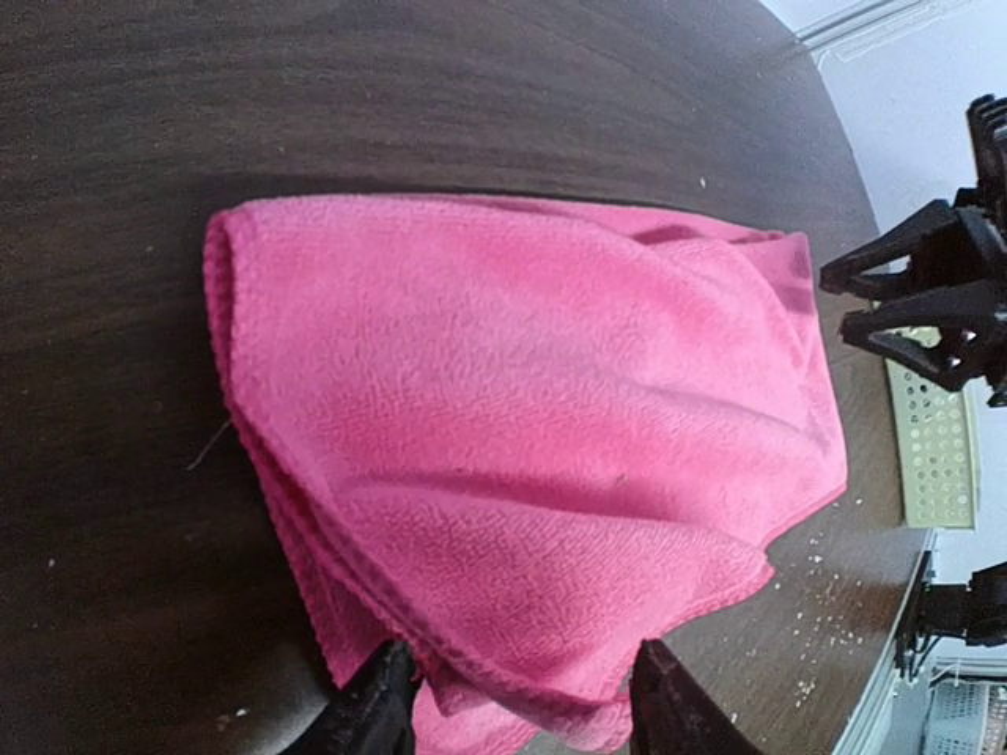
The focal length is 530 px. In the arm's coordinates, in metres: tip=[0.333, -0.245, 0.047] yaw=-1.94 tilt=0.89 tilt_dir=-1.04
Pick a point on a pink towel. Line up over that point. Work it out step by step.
Pink towel: pixel (537, 425)
Spot straight below the gripper: (513, 664)
Offset right in the picture ≈ 0.017 m
Offset up in the picture ≈ 0.051 m
Picture right, in the arm's axes = (cos(yaw), sin(yaw)) = (cos(-1.94), sin(-1.94)) = (-0.361, -0.933)
Picture up, in the arm's axes = (-sin(yaw), cos(yaw)) = (0.933, -0.361)
Move = offset right · picture right + offset up · picture up = 0.017 · (-0.361, -0.933) + 0.051 · (0.933, -0.361) = (0.041, -0.034) m
New position = tip + move = (0.333, -0.245) + (0.041, -0.034) = (0.374, -0.279) m
Length of the move = √(0.041² + (-0.034)²) = 0.053 m
Lined up to begin with (within 0.02 m)? 0.053 ≥ 0.02, so no
